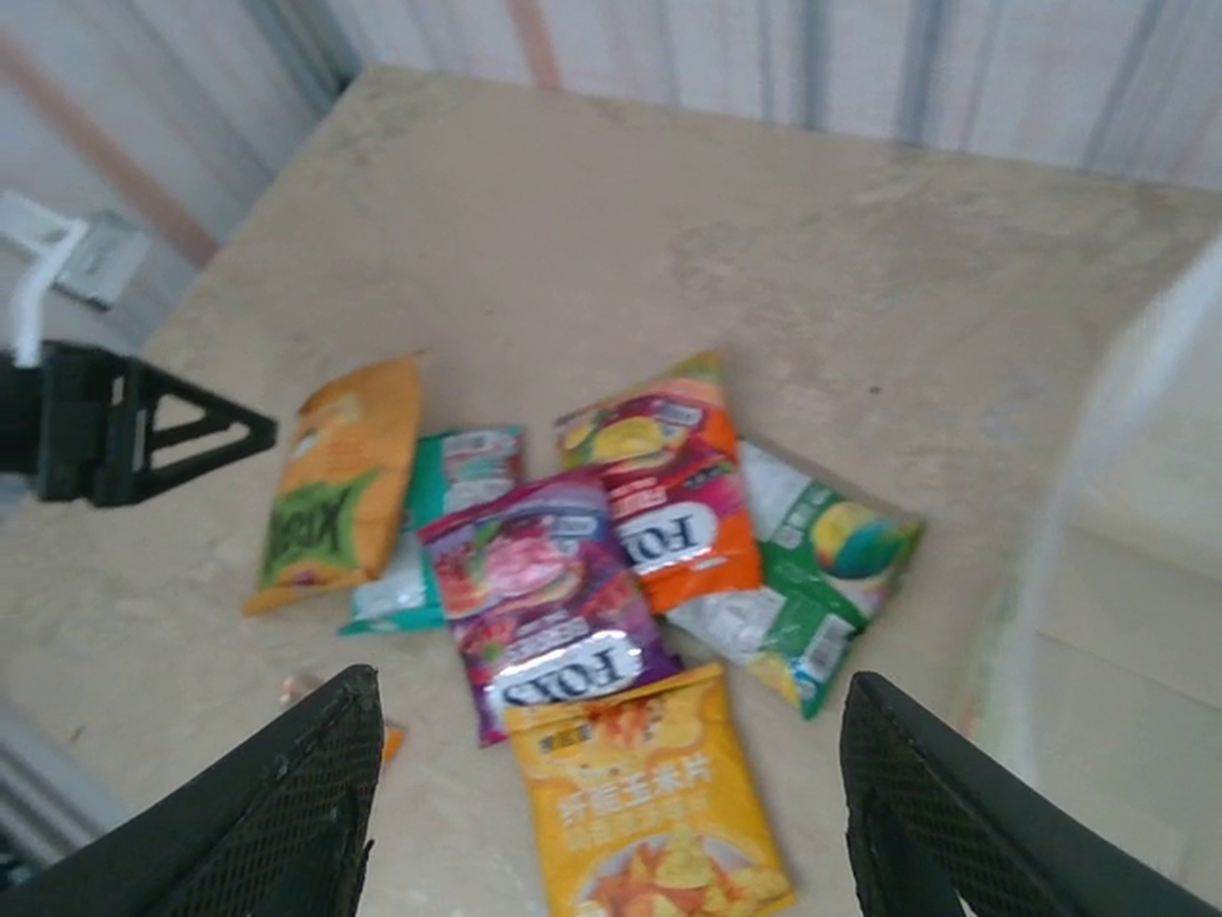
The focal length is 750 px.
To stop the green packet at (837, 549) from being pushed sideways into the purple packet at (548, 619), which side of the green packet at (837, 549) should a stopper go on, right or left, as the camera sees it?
left
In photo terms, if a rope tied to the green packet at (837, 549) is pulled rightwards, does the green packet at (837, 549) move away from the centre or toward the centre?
away from the centre
